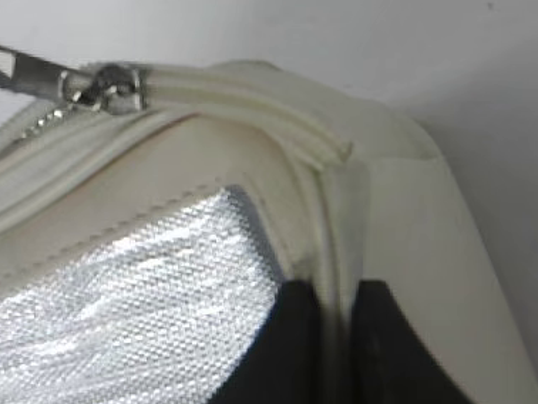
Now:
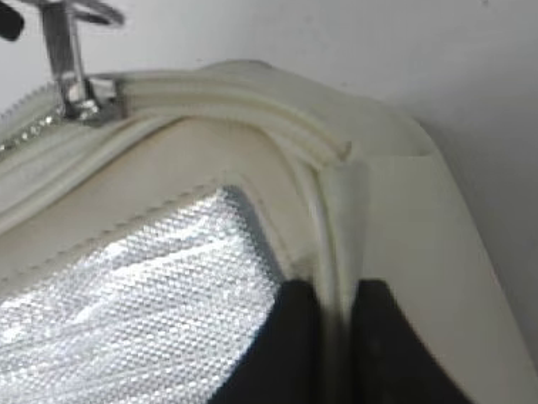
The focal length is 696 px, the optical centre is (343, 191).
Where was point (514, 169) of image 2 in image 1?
[516, 173]
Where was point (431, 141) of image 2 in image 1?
[433, 144]
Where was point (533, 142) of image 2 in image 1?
[534, 146]
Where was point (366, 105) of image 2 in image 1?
[368, 107]
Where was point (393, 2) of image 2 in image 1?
[396, 4]
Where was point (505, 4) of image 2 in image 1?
[509, 8]
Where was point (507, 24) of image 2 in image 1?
[510, 28]
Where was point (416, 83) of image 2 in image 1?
[418, 85]
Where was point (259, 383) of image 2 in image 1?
on the gripper
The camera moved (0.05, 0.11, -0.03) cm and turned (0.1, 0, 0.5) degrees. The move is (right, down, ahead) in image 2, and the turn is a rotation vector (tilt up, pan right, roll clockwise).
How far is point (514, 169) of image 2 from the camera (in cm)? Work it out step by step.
In image 1: (516, 173)
Lens distortion: small
With the camera's turn undone = (516, 173) rotated by (-0.1, 0, -0.5) degrees = (516, 173)
Parallax in y = 173 - 169 = 4 px, too small to triangulate
Estimated depth ≈ 24.5 cm
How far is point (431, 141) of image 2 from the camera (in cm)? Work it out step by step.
In image 1: (433, 144)
Lens distortion: small
With the camera's turn undone = (433, 144) rotated by (-0.1, 0, -0.5) degrees = (433, 144)
Parallax in y = 144 - 141 = 3 px, too small to triangulate
Estimated depth ≈ 25.1 cm
